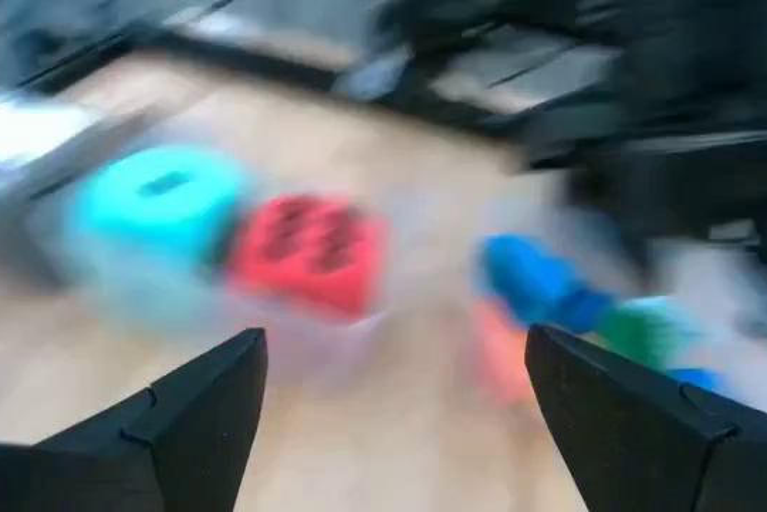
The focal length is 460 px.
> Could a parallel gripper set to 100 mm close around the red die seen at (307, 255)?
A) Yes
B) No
A
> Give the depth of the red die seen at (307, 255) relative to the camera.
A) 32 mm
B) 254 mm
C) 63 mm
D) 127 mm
B
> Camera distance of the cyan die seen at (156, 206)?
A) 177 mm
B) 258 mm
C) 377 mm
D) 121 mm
B
